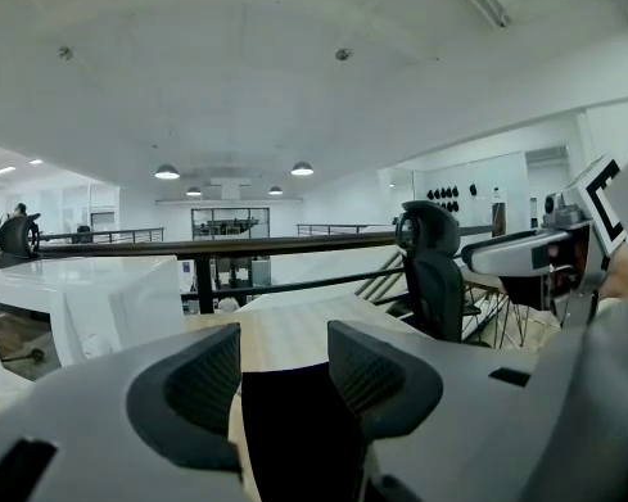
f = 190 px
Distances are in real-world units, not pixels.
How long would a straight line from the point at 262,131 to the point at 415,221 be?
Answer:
~4.09 meters
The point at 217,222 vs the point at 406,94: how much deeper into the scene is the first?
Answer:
~3.59 meters
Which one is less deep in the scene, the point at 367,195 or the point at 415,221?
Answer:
the point at 415,221
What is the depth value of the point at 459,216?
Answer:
~3.96 meters
